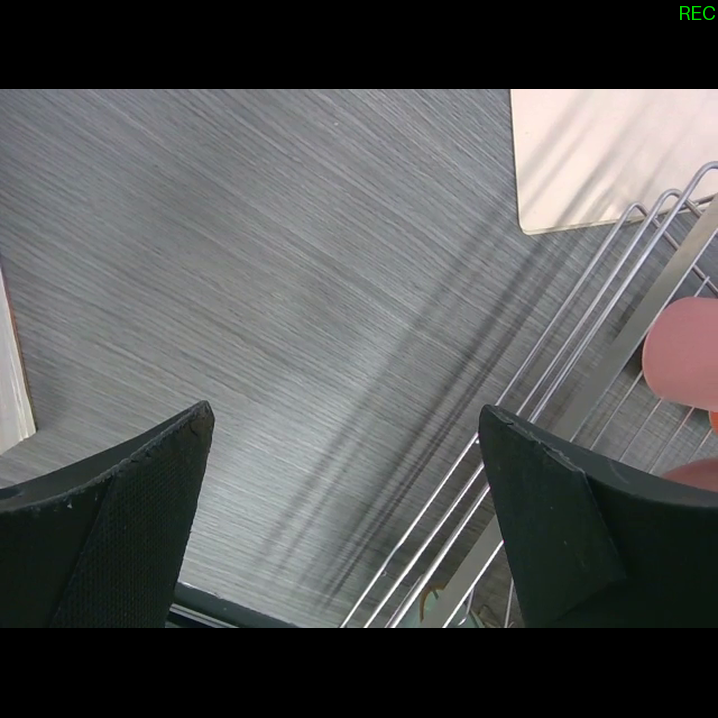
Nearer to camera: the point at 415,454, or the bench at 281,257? The bench at 281,257
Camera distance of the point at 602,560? About 79 millimetres
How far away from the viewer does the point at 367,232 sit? About 276 millimetres
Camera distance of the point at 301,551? About 301 millimetres
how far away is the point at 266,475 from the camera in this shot About 286 millimetres
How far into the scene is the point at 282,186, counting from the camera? About 259 millimetres
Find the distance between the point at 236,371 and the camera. About 270 millimetres
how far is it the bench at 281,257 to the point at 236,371 About 74 millimetres
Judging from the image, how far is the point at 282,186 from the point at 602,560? About 244 millimetres
